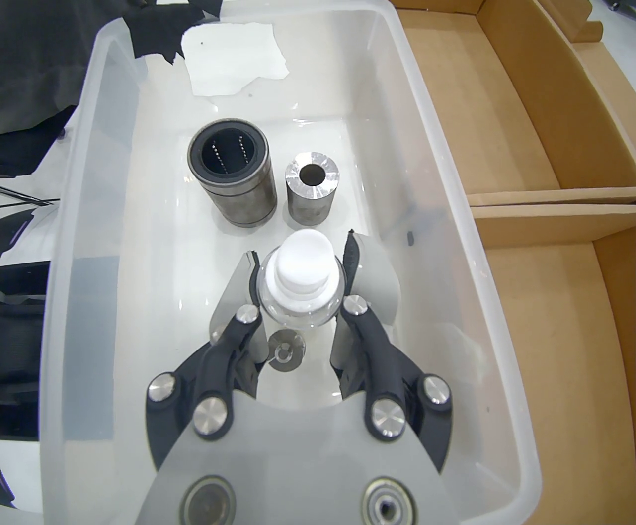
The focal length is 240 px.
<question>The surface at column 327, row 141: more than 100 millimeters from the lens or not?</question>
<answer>yes</answer>
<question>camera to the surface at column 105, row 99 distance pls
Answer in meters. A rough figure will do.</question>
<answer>0.13 meters</answer>
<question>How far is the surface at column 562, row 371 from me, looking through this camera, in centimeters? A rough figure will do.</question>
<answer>19 centimeters</answer>
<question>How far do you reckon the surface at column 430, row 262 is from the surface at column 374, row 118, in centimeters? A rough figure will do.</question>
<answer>13 centimeters</answer>
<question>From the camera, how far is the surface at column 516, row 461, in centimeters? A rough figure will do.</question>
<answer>9 centimeters</answer>
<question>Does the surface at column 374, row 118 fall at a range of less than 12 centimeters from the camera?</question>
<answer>no</answer>
